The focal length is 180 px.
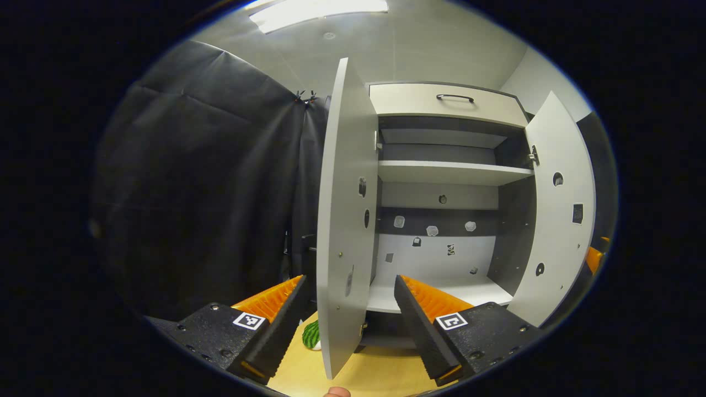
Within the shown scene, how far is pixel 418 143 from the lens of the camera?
23.80 inches

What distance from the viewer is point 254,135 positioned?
0.523m

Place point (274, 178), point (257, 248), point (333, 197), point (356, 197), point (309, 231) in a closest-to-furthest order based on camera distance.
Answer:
1. point (333, 197)
2. point (356, 197)
3. point (257, 248)
4. point (274, 178)
5. point (309, 231)

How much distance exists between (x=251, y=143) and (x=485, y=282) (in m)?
1.045

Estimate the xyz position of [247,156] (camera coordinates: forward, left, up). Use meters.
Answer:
(0.511, 0.357, 0.173)

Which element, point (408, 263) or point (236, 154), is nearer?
point (236, 154)

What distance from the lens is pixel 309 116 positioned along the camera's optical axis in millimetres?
761

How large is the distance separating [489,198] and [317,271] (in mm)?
672

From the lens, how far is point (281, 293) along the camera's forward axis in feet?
0.347

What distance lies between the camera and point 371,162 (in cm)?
33.9

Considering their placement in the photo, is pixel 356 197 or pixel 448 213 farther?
pixel 448 213

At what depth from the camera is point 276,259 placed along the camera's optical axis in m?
0.634

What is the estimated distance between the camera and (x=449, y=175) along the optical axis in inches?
18.41

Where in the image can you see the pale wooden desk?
(380,375)

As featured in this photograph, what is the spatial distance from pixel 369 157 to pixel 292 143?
20.95 inches

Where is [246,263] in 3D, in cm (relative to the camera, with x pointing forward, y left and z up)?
(49.8, 36.7, -24.4)

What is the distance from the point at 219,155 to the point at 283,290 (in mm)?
513

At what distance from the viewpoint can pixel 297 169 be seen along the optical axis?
741mm
